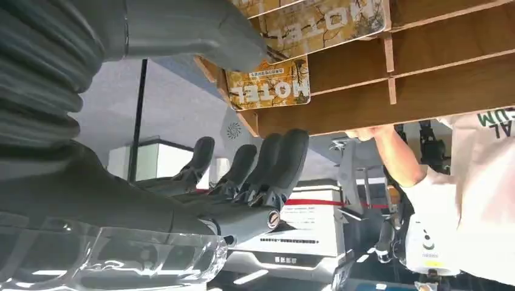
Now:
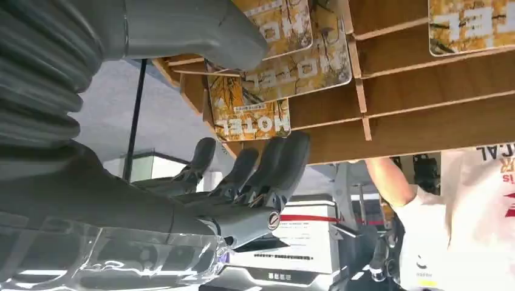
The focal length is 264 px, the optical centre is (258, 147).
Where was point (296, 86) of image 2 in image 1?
[324, 39]
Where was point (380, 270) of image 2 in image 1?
[386, 251]
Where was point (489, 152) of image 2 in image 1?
[502, 130]
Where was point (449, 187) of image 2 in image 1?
[460, 166]
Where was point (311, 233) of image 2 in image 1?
[316, 218]
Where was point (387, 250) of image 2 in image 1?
[393, 232]
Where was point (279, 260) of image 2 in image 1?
[285, 244]
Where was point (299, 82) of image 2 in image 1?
[327, 34]
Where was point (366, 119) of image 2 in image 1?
[392, 79]
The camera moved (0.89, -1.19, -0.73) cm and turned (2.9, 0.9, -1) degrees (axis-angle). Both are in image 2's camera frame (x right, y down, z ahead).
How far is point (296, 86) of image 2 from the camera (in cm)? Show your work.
Same point in image 1: (324, 39)
Lens distortion: small
With the camera's turn undone = (324, 39) rotated by (-2.9, -0.9, 1) degrees = (320, 56)
Shift in y = 56 - 86 = -30 px
Pixels from centre = 56 - 147 = -91 px
Depth = (focal length * move down - pixels from centre * move ahead) / shift = (264 * (-1.19) - (-91) * (-0.73)) / (-30) = (-314.16 - 66.43) / (-30) = -380.59 / (-30) = 12.7 cm
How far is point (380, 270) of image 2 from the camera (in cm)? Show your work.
Same point in image 1: (386, 251)
Lens distortion: small
With the camera's turn undone = (386, 251) rotated by (-2.9, -0.9, 1) degrees = (382, 268)
Shift in x = 382 - 380 = 2 px, too small to triangulate
Depth by eye: about 171.9 cm
